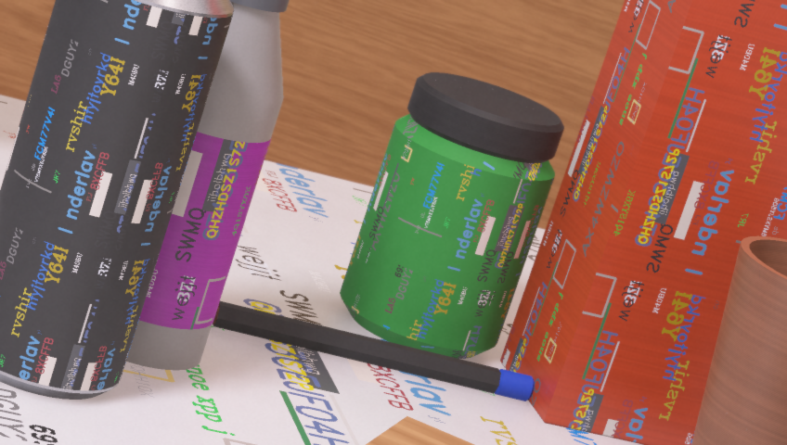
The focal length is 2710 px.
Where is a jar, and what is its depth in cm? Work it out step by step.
Pixel: (452, 216)
Endpoints: (410, 346), (495, 85)
Size in pixels = √((495 − 410)² + (346 − 85)²) = 274 px
True size ≈ 10.5 cm
Distance = focal length × true size ÷ size in pixels = 2710 × 10.5 ÷ 274 = 103.9 cm
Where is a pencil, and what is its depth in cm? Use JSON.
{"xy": [373, 351], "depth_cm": 97.0}
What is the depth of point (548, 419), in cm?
97.3
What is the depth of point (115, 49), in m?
0.809
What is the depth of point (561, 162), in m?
3.667
